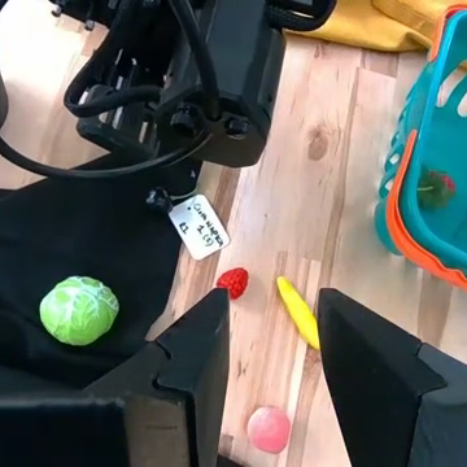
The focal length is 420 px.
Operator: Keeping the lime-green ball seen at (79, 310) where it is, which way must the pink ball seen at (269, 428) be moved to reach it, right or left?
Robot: left
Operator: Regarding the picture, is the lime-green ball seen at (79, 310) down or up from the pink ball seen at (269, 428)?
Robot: up
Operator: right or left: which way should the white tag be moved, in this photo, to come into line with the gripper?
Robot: right
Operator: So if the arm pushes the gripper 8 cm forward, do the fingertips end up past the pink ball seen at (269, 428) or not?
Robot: No
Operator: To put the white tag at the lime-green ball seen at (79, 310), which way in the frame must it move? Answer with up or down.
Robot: down
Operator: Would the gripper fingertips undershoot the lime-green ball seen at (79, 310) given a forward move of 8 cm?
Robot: Yes
